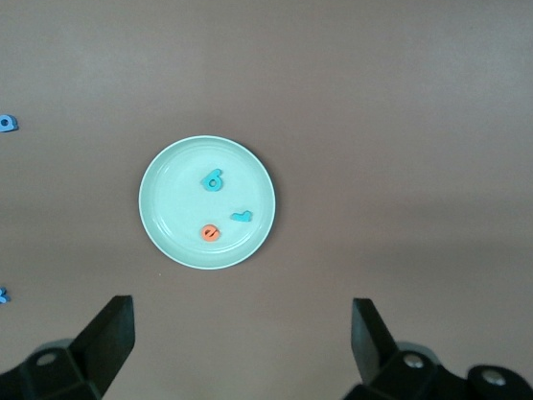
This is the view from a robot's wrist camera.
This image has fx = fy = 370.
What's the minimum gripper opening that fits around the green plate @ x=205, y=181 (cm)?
19.9 cm
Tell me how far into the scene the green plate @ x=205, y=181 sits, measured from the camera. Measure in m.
0.549 m
